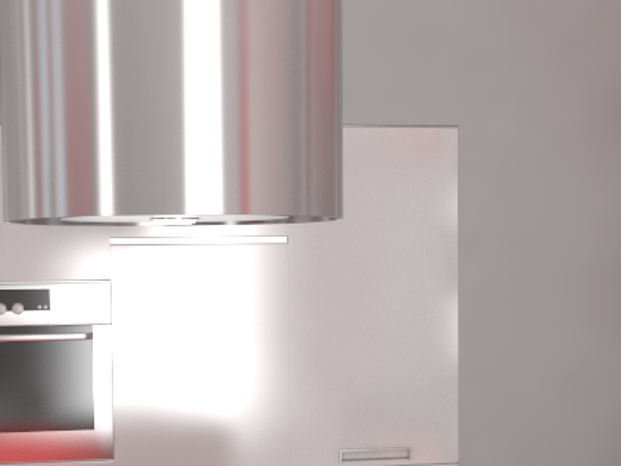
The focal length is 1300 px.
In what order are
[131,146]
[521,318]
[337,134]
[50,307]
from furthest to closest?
[521,318] → [50,307] → [337,134] → [131,146]

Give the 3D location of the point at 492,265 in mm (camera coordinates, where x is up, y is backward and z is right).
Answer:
(-115, -4580, 632)

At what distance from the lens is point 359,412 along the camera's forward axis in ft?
14.7

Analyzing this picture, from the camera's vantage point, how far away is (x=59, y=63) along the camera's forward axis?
2.23 metres

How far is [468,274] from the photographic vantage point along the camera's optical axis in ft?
15.0

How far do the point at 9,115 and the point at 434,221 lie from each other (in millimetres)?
2405

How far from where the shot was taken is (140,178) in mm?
2185

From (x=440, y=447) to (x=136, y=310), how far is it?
3.82ft

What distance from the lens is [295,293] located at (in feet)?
14.5

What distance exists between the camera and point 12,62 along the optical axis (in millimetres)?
2328

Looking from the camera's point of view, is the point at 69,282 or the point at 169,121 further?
the point at 69,282

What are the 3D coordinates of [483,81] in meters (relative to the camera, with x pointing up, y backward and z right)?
(0.52, -4.59, 0.59)

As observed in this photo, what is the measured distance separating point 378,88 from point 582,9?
2.58 feet

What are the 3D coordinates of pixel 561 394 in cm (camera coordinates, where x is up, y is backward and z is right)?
(-57, -463, 89)

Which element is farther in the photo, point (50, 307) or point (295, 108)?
point (50, 307)

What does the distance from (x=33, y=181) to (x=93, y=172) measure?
0.46ft

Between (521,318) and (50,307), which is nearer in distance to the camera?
(50,307)

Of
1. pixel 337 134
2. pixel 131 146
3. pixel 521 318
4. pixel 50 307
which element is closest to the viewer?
pixel 131 146

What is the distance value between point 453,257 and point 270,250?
65cm

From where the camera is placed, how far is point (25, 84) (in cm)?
229

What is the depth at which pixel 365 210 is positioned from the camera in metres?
4.49

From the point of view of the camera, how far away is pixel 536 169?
15.2 ft

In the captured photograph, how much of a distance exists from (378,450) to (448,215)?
0.85 metres
